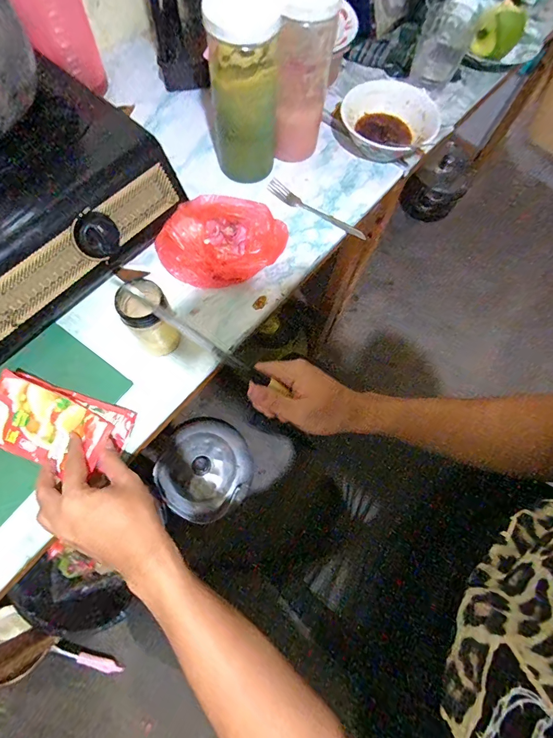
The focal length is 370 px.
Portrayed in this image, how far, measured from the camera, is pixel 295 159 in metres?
0.631

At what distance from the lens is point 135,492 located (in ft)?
1.213

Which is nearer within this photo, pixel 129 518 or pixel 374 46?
pixel 129 518

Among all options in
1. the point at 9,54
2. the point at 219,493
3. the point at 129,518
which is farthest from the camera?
the point at 219,493

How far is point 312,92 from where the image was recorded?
530mm

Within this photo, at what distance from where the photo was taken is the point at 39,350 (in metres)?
0.557

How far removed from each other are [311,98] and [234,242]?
230 mm

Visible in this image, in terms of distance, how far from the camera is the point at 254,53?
1.453 feet

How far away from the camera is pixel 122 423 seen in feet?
1.451

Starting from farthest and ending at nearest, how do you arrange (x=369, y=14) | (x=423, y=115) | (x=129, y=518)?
(x=369, y=14) → (x=423, y=115) → (x=129, y=518)

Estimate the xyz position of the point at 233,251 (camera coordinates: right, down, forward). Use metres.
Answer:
(-0.064, -0.174, 0.554)

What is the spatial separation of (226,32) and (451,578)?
2.292 ft

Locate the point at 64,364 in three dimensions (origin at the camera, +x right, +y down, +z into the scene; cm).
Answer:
(-32.5, -0.8, 57.5)

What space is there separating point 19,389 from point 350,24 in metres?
0.775

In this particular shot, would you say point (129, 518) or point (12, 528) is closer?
point (129, 518)

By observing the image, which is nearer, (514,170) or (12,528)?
(12,528)

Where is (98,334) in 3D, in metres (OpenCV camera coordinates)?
(-0.237, -0.046, 0.498)

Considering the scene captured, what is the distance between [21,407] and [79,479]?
132mm

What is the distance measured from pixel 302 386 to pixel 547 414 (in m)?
0.269

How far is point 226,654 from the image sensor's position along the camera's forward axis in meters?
0.321

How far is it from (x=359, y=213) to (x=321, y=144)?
0.175 m

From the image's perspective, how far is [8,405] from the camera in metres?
0.425

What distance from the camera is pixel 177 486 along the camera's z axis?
978mm
